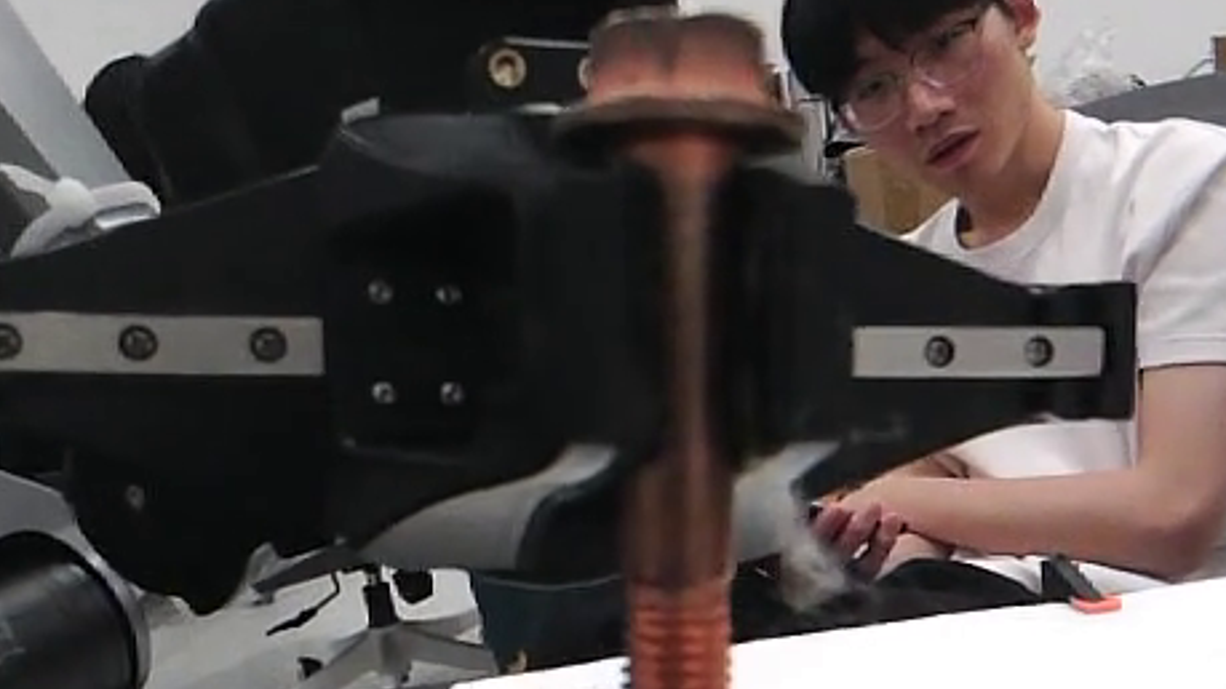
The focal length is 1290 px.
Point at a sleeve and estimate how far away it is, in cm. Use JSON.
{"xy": [1219, 260], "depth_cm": 90.4}
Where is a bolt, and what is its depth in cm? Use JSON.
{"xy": [1, 340], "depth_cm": 13.6}
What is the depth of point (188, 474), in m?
0.144
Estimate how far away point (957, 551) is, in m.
0.947
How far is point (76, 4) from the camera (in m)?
2.886
